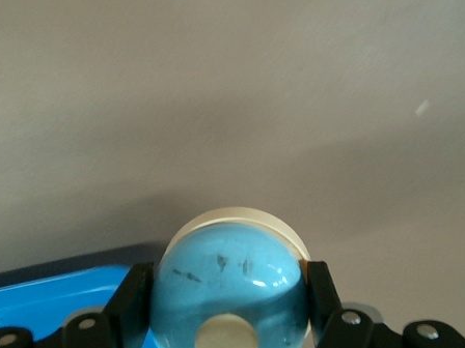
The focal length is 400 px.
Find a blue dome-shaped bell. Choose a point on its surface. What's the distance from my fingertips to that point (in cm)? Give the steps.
Where the fingertips would meet: pixel (229, 279), depth ≈ 16.4 cm
Blue dome-shaped bell: pixel (229, 281), depth ≈ 12.9 cm
Ahead = object depth − fingertip depth = 12.9 − 16.4 = -3.5 cm
Right of the fingertips ≈ 0.3 cm
Down from the fingertips ≈ -1.2 cm
Total distance = √(ahead² + right² + down²) = √((-3.5)² + 0.3² + (-1.2)²) = 3.7 cm
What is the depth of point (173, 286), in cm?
13.3
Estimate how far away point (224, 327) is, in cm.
12.4
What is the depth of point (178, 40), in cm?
25.5
